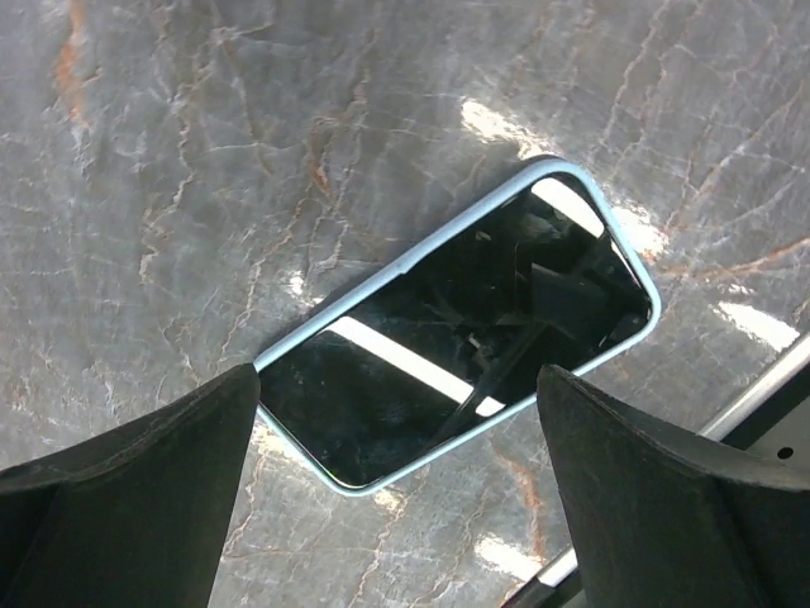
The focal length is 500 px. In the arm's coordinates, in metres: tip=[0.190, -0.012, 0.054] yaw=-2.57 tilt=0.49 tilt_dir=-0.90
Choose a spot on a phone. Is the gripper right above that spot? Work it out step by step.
Phone: at (432, 354)
Spot straight below the gripper: (402, 324)
Gap right in the picture ≈ 0.011 m
Gap up in the picture ≈ -0.012 m
Picture right, in the arm's axes = (cos(yaw), sin(yaw)) = (cos(-2.57), sin(-2.57)) = (-0.841, -0.541)
Picture up, in the arm's axes = (-sin(yaw), cos(yaw)) = (0.541, -0.841)
Move = gap right · picture right + gap up · picture up = 0.011 · (-0.841, -0.541) + (-0.012) · (0.541, -0.841) = (-0.016, 0.004) m
New position = tip + move = (0.190, -0.012) + (-0.016, 0.004) = (0.174, -0.008) m
Distance to move = √((-0.016)² + 0.004²) = 0.016 m
Lined up (within 0.02 m)? 0.016 < 0.02, so yes
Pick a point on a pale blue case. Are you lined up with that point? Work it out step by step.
Pale blue case: at (544, 167)
Spot straight below the gripper: (402, 324)
Gap right in the picture ≈ 0.047 m
Gap up in the picture ≈ 0.056 m
Picture right, in the arm's axes = (cos(yaw), sin(yaw)) = (cos(-2.57), sin(-2.57)) = (-0.841, -0.541)
Picture up, in the arm's axes = (-sin(yaw), cos(yaw)) = (0.541, -0.841)
Move = gap right · picture right + gap up · picture up = 0.047 · (-0.841, -0.541) + 0.056 · (0.541, -0.841) = (-0.009, -0.073) m
New position = tip + move = (0.190, -0.012) + (-0.009, -0.073) = (0.181, -0.085) m
Distance to move = √((-0.009)² + (-0.073)²) = 0.074 m
Lined up (within 0.02 m)? 0.074 ≥ 0.02, so no
